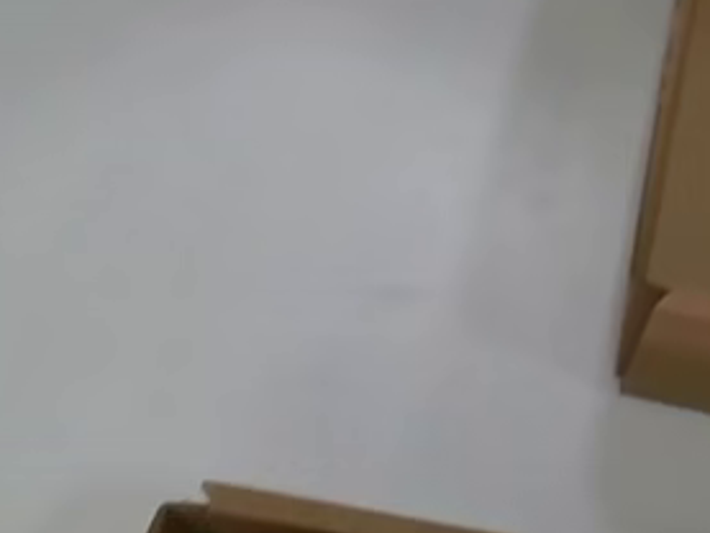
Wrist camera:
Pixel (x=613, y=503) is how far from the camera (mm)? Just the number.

261

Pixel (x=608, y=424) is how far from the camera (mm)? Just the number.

273

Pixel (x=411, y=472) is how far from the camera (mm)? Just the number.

271

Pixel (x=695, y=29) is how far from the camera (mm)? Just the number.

341

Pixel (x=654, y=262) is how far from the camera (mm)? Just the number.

296

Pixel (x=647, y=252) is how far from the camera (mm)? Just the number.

280

